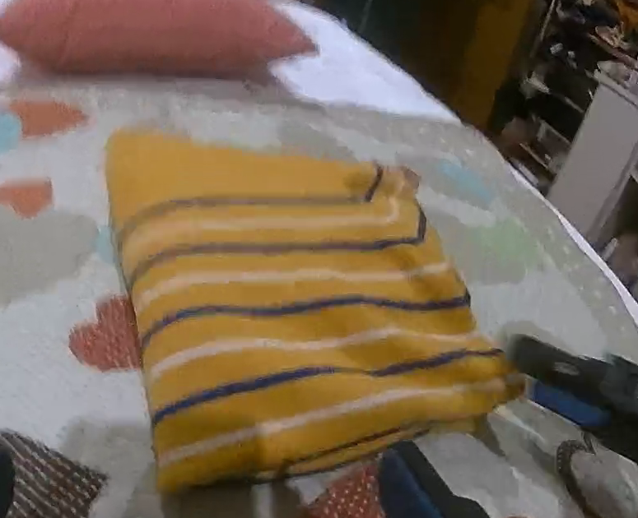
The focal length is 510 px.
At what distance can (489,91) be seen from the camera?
2.61 meters

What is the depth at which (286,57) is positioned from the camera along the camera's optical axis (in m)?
0.62

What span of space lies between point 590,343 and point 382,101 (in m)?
0.52

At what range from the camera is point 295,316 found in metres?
0.25

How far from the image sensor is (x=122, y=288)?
0.30m

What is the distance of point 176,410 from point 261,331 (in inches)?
2.16

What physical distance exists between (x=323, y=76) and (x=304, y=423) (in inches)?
27.48

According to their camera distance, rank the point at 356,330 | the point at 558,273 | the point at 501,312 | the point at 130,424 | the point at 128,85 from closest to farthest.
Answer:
the point at 130,424
the point at 356,330
the point at 501,312
the point at 558,273
the point at 128,85

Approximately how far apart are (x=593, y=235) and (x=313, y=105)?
1483 mm

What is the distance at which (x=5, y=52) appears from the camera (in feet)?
2.03

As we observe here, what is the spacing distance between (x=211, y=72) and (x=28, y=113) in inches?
10.32

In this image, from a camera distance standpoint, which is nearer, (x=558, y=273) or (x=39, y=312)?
(x=39, y=312)

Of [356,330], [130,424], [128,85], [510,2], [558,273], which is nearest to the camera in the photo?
[130,424]

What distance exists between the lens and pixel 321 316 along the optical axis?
0.834 ft

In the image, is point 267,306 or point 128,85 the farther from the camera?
point 128,85

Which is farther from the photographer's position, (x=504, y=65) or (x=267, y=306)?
(x=504, y=65)

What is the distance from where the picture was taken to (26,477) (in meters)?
0.18

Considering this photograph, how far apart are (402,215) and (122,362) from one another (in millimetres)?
199

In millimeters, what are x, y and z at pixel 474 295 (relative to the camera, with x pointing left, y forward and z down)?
(-133, 413, 28)

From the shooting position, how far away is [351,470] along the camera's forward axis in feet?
0.80

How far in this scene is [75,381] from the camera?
23.5cm

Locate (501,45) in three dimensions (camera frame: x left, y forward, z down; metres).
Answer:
(-1.061, 2.499, -1.166)

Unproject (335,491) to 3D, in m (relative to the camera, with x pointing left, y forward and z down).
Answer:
(-0.012, 0.233, 0.114)
